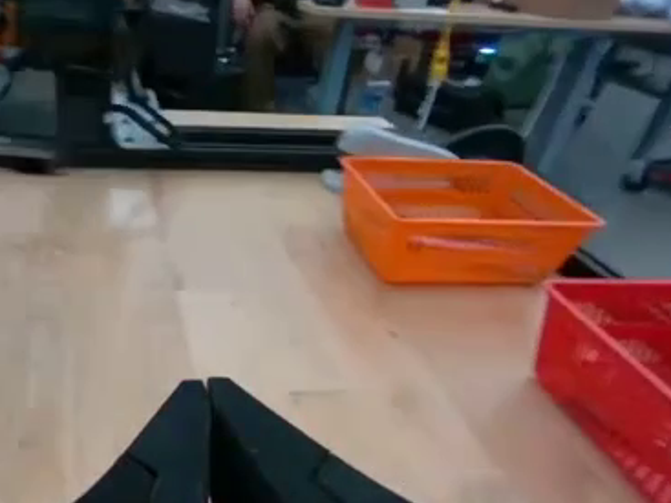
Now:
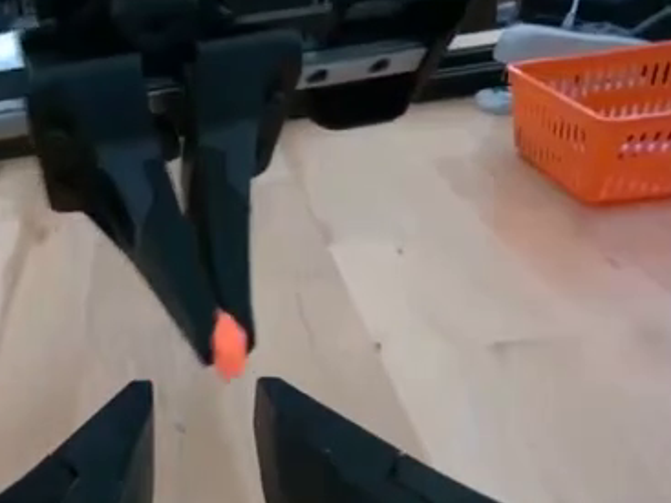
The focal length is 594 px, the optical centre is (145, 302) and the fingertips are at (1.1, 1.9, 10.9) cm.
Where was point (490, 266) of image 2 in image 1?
[304, 326]
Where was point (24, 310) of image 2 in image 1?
out of view
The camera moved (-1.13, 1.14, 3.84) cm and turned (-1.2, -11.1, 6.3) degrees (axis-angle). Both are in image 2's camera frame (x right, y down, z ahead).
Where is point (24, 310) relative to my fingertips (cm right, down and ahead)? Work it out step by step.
In image 1: out of view, so can't triangulate
Depth ≈ 34.0 cm
Right of the camera = (x - centre x) · depth / focal length = (24 - 145) · 34.0 / 594 = -6.9 cm
Down from the camera = (y - centre y) · depth / focal length = (310 - 302) · 34.0 / 594 = 0.5 cm
Offset = (right, down, depth) - fingertips = (-6.9, 0.5, 34.0) - (1.1, 1.9, 10.9) = (-8.0, -1.4, 23.1) cm
Would the fingertips close on that exact spot? no
